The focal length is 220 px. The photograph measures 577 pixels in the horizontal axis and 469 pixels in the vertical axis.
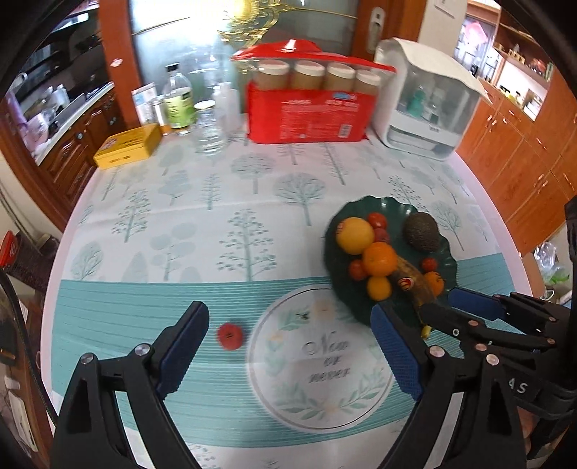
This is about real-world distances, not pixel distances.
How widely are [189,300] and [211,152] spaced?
1.084ft

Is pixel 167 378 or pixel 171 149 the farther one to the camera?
pixel 171 149

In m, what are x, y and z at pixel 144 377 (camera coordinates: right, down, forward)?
(-0.049, 0.046, 0.055)

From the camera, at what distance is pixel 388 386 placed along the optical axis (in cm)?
23.2

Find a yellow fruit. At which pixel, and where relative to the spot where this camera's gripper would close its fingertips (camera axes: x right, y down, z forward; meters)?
[354,235], offset (0.093, -0.048, 0.164)

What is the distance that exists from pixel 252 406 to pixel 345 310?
17.7 cm

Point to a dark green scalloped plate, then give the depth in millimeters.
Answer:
[444, 260], 314 millimeters

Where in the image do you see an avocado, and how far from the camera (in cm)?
[422,231], 30.3 cm

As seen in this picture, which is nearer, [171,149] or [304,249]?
[304,249]

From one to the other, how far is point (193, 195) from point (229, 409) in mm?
354

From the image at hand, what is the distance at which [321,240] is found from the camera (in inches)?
13.55

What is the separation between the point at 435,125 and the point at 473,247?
1.004 feet

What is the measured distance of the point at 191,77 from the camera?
0.439 m

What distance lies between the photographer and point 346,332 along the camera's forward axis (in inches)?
10.73

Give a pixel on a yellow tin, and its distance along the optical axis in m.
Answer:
(128,146), 0.396 m

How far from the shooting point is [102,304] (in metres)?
0.258

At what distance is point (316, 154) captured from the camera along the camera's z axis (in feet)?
1.503

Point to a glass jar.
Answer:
(209, 126)

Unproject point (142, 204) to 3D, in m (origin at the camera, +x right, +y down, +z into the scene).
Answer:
(-0.286, -0.080, 0.364)

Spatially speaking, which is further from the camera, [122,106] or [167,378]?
[122,106]

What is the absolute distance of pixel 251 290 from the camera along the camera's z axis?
296mm

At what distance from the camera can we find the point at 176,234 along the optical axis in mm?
334

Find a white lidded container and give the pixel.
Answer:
(426, 101)
